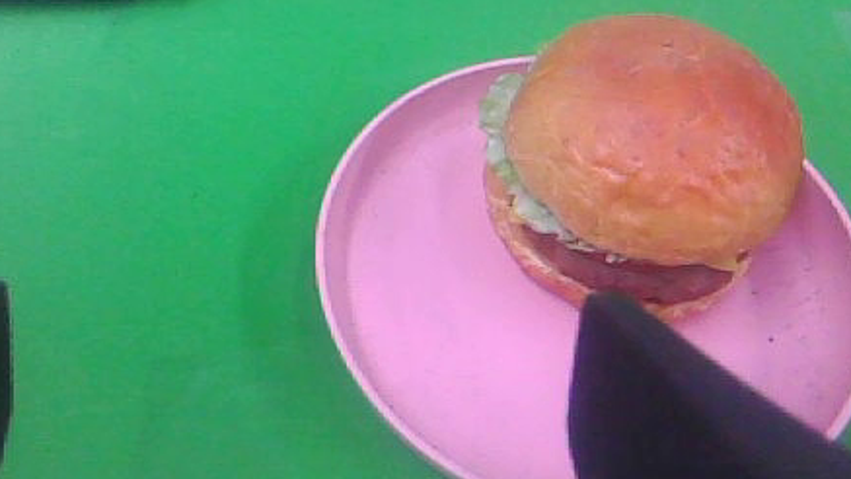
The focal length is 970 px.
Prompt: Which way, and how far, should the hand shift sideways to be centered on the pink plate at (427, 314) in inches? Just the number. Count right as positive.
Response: +2.2

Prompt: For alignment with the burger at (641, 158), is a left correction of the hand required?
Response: no

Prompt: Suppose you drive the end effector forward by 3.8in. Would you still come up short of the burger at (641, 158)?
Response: yes

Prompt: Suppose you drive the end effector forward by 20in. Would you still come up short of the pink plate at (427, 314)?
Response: no

